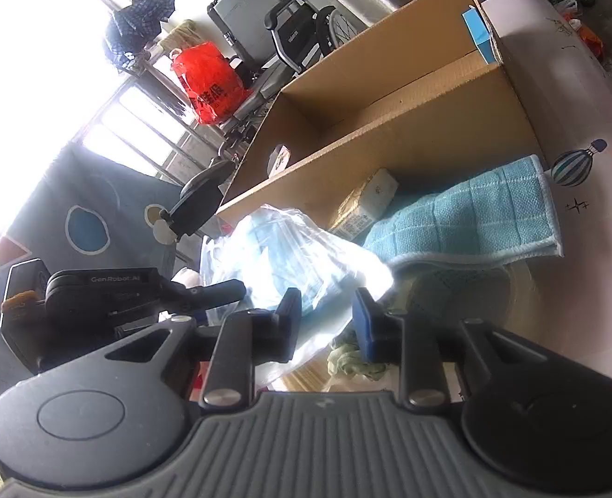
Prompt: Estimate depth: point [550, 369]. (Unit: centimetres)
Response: About 5.6 centimetres from the camera.

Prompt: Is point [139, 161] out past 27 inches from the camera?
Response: yes

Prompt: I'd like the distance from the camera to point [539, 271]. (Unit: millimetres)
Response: Point [539, 271] sits about 217 millimetres away.

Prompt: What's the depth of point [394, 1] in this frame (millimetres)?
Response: Around 735 millimetres.

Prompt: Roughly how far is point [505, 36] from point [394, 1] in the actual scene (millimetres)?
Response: 511 millimetres or so.

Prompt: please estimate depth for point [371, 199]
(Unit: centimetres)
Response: It's roughly 28.4 centimetres from the lens.

